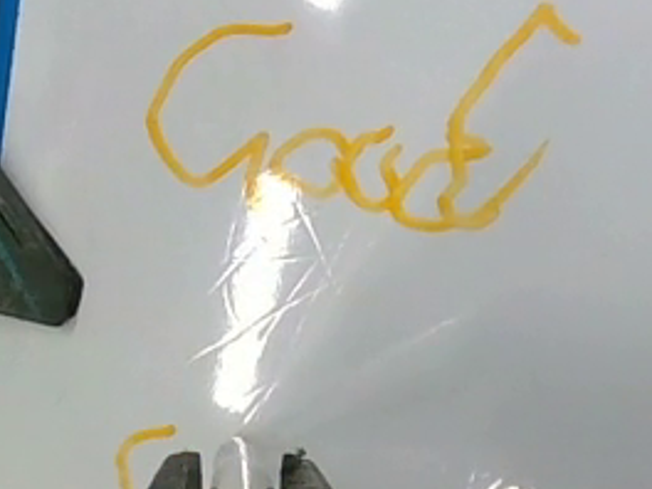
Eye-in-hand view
[request] how far away is pixel x=443, y=191 from the camera in this shot
[reply] About 19.9 centimetres
[request] Give the 3D distance separating pixel x=440, y=364 and pixel x=443, y=191.
[reply] About 3.5 centimetres
[request] Say how far pixel x=547, y=396 is from pixel x=448, y=272.
[reply] About 3.2 centimetres
